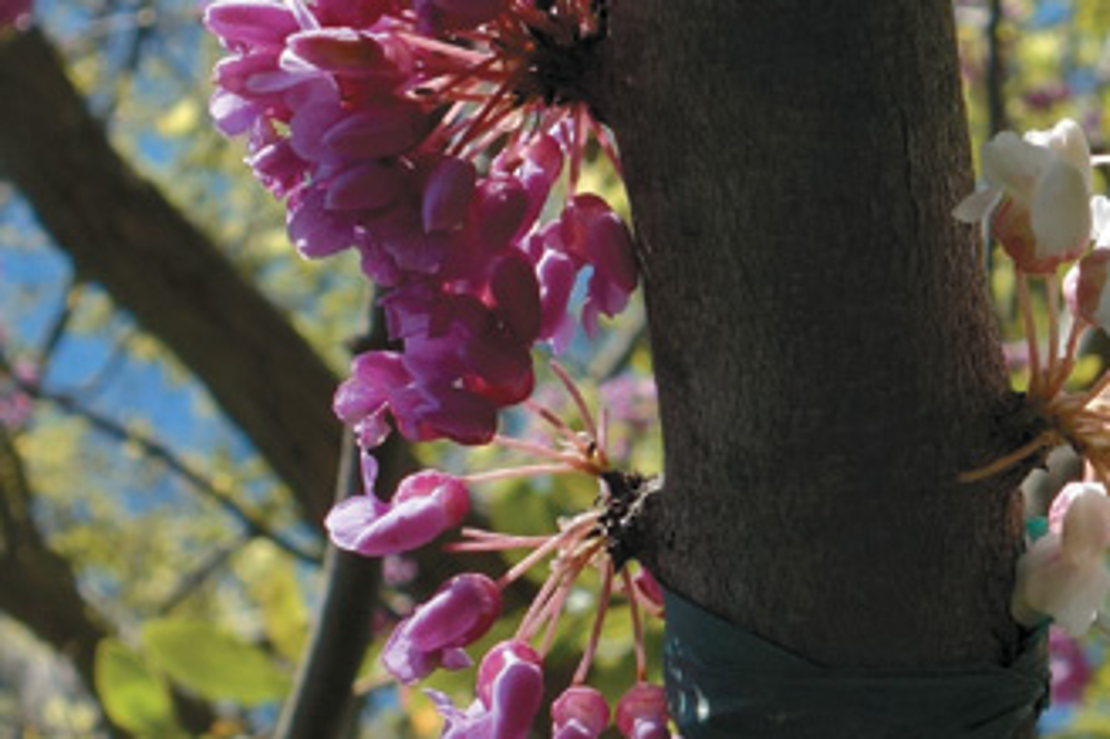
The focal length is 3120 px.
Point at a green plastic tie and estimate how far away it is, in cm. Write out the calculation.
Position in the image: (821, 723)
Edge pixels: (679, 730), (1044, 703)
Size in pixels = sqrt((1044 - 679)^2 + (730 - 703)^2) = 366 px
True size: about 3.0 cm
Depth = focal length * true size / size in pixels = 3120 * 3.0 / 366 = 25.6 cm
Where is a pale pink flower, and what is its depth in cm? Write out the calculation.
Position in the image: (1067, 561)
Edge pixels: (1037, 622), (1098, 487)
Size in pixels = sqrt((1098 - 1037)^2 + (622 - 487)^2) = 148 px
True size: about 1.2 cm
Depth = focal length * true size / size in pixels = 3120 * 1.2 / 148 = 25.3 cm
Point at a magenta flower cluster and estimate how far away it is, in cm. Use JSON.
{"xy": [460, 197], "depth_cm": 25.7}
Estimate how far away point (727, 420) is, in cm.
26.0
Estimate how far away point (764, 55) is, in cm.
25.5
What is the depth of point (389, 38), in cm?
26.2
